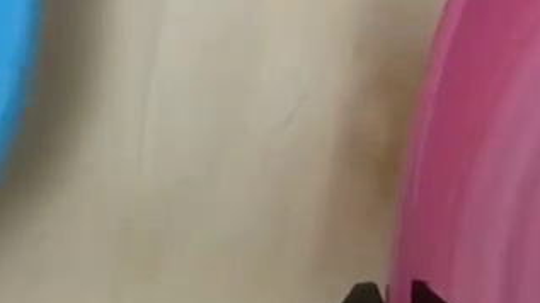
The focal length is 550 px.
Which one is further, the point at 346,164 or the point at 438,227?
the point at 346,164

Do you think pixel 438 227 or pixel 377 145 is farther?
pixel 377 145

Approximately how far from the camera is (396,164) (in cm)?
13.5

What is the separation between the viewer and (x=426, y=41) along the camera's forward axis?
0.134 m

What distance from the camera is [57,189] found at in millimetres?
144

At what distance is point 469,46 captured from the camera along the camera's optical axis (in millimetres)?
115

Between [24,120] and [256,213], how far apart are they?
2.44 inches

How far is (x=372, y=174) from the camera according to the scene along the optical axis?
0.135m

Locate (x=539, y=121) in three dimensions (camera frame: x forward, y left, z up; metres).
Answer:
(0.116, -0.059, 0.007)

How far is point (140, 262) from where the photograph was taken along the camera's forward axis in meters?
0.142

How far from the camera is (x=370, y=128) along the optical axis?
135mm

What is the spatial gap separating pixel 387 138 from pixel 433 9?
1.29 inches

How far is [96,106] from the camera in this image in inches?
5.64

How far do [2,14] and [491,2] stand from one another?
0.112 metres

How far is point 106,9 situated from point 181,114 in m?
0.031

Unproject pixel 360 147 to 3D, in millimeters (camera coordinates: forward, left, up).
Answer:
(136, -22, 1)

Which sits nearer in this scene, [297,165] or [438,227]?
[438,227]

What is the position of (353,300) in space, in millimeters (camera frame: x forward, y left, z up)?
(94, -15, -26)

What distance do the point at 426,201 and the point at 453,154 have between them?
1.2cm

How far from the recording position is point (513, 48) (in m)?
0.115

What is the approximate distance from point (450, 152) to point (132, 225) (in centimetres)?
8.0
